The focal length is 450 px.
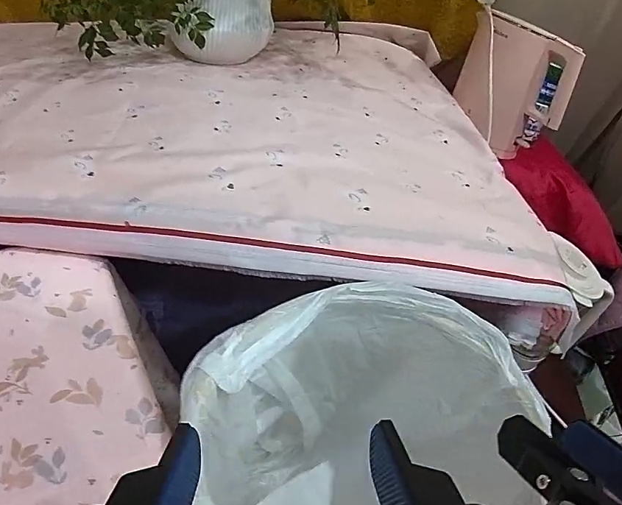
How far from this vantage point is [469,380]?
33.7cm

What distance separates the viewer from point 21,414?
22.5 cm

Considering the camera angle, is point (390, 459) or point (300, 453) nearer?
point (390, 459)

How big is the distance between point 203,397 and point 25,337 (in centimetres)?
14.2

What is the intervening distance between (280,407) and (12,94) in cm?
52.8

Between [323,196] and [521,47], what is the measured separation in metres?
0.48

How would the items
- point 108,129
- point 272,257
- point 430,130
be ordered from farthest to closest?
point 430,130, point 108,129, point 272,257

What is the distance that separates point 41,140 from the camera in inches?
15.98

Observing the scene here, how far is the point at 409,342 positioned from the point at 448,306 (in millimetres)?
46

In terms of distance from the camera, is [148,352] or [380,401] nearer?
[148,352]

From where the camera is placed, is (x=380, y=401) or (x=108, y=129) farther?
(x=108, y=129)

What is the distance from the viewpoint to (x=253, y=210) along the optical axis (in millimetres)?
362

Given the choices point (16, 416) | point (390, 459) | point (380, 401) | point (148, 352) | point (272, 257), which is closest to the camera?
point (390, 459)

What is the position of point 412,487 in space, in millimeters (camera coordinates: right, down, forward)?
(23, 51, 88)

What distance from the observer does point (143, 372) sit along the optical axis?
0.28 meters

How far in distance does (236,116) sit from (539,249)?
359 mm

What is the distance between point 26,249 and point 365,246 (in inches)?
11.37

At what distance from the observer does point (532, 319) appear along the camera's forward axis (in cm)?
41.8

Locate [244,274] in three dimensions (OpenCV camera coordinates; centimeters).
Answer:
(-5.2, 1.6, 34.9)

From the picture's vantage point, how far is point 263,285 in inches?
14.71

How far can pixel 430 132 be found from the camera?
1.963 feet

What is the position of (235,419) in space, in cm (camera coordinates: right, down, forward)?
(-5.3, 11.6, 30.0)

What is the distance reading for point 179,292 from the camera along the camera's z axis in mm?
380
